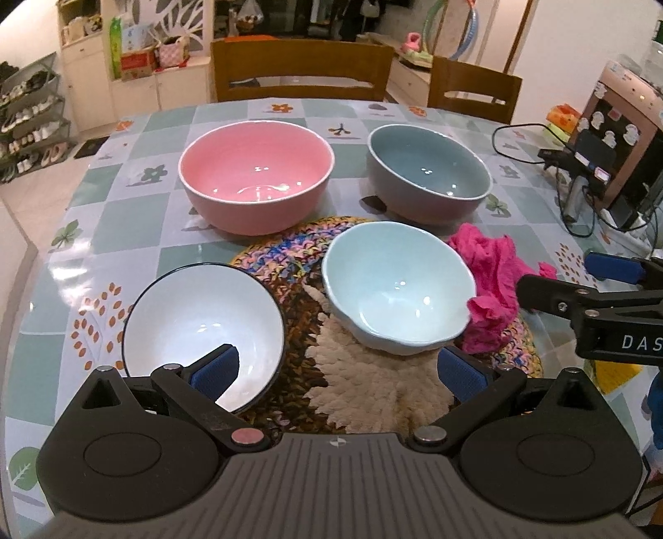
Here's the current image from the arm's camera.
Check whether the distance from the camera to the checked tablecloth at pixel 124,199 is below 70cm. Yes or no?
yes

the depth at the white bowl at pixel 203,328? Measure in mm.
approx. 218mm

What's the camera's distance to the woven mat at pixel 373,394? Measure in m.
approx. 0.227m

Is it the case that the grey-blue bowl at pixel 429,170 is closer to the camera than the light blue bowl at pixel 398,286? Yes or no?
no

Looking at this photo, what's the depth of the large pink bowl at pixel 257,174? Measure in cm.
approx. 34.0cm

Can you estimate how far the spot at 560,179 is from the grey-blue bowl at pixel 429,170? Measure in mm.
approx. 426mm

